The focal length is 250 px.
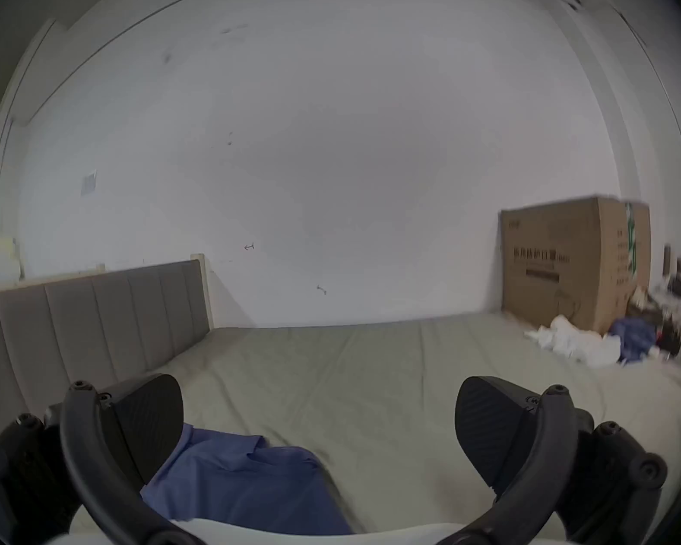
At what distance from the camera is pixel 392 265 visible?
3.669 ft

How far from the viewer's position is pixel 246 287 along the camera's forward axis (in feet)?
3.775

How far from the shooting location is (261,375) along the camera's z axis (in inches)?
26.79

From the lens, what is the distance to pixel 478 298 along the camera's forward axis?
112.8cm

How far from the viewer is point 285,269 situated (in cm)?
113.5

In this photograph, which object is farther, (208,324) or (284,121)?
(208,324)

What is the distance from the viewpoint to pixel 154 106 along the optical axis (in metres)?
1.007

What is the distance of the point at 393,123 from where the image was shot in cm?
102.4

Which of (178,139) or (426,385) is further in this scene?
(178,139)

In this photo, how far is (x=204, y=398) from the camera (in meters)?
0.536

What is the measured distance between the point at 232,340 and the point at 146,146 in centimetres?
128.4

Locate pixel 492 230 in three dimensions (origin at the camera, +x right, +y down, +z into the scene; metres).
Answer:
(0.765, -0.199, 1.081)

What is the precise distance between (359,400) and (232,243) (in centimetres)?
93.6

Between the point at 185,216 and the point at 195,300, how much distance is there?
46.3 cm

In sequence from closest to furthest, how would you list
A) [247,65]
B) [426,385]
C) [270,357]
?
[426,385] → [270,357] → [247,65]

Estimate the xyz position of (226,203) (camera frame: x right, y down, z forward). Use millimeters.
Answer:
(-566, -340, 1099)

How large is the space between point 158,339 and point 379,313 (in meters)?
0.954

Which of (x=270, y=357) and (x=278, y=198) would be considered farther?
(x=278, y=198)

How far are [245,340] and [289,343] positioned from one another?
0.207m

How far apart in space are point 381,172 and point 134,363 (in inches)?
49.35

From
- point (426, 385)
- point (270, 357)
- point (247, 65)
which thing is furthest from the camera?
point (247, 65)

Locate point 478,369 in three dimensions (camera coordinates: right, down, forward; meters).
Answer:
(0.396, 0.277, 0.602)

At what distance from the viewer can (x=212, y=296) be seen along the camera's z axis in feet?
3.803
